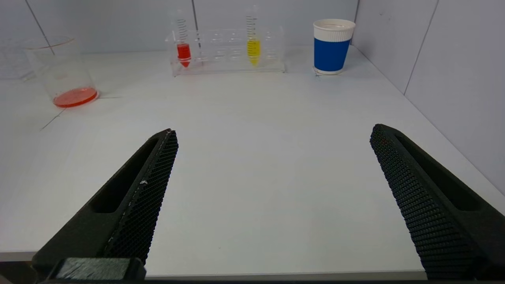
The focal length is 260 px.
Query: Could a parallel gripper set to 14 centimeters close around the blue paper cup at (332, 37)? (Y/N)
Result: Y.
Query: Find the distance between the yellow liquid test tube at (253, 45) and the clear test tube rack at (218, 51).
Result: 15 centimeters.
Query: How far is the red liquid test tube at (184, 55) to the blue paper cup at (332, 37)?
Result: 30 centimeters.
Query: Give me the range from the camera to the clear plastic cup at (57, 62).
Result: 41 centimeters.
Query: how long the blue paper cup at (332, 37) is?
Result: 11 centimeters.
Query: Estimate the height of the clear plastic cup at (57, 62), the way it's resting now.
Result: 10 centimeters.
